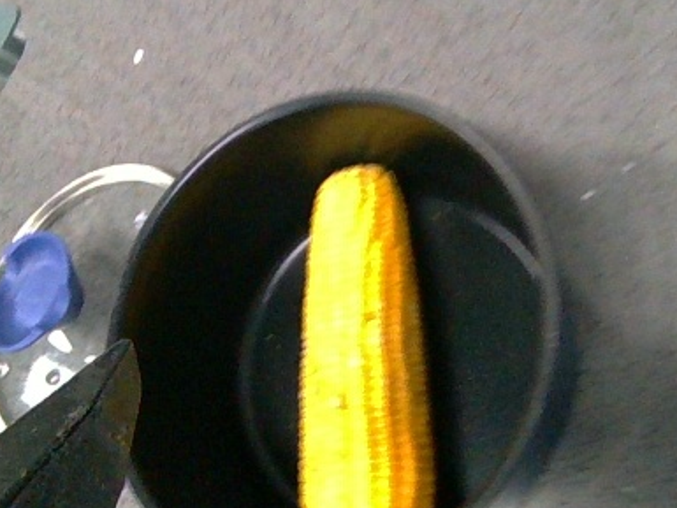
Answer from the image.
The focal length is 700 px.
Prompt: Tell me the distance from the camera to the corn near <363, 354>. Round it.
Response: About 10 inches from the camera.

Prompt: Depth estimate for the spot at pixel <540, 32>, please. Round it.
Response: Somewhere near 13 inches.

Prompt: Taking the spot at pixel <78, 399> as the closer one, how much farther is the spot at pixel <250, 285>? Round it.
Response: Close to 10 inches.

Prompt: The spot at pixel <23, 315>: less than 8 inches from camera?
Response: No.

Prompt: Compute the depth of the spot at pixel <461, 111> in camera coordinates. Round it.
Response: The camera is 13 inches from the spot at pixel <461, 111>.

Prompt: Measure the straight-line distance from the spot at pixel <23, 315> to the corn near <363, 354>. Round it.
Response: My estimate is 7 inches.

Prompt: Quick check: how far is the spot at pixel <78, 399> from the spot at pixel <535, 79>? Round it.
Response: I get 11 inches.

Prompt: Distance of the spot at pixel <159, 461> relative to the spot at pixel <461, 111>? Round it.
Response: Looks like 8 inches.

